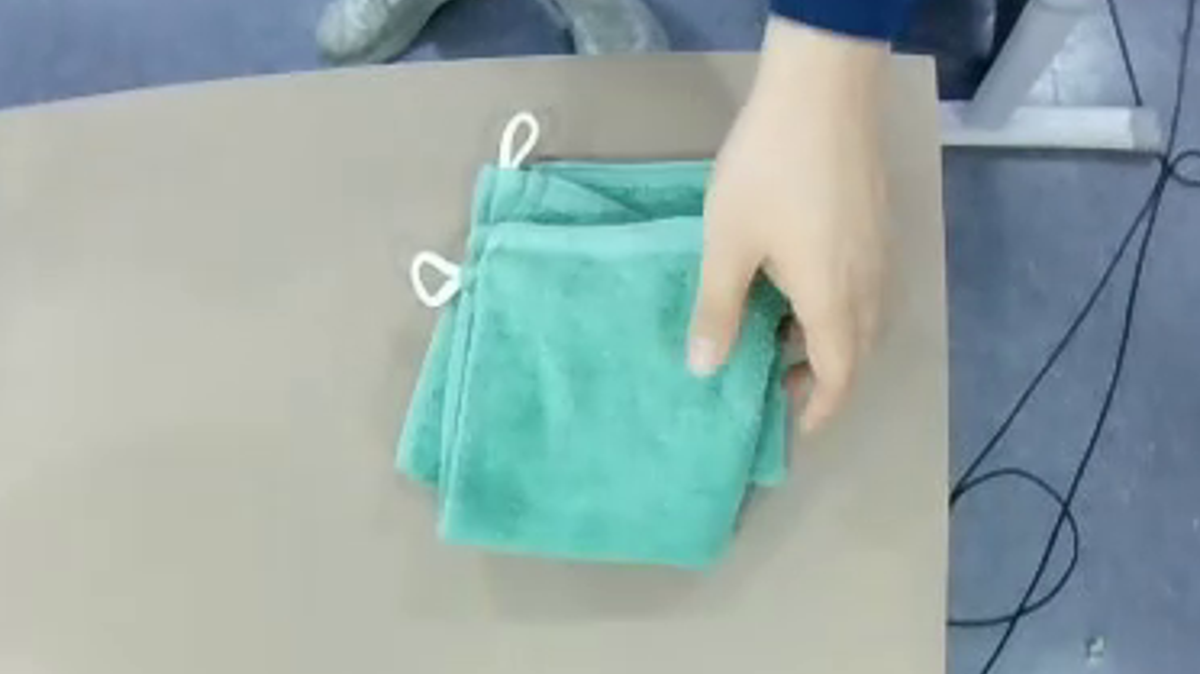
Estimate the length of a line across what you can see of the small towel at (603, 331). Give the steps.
Physical size ≈ 21.6 cm
Opposite edges: (583, 556), (619, 164)
Size in pixels = √((619 − 583)² + (556 − 164)²) = 394 px
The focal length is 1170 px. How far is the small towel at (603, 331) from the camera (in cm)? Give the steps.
Distance = focal length × physical size / size in pixels = 1170 × 21.6 / 394 = 64.1 cm
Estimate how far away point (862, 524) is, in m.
0.627
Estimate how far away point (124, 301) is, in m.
0.672
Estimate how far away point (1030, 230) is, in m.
1.484
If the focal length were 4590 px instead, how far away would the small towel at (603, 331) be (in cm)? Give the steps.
Distance = focal length × physical size / size in pixels = 4590 × 21.6 / 394 = 251.6 cm
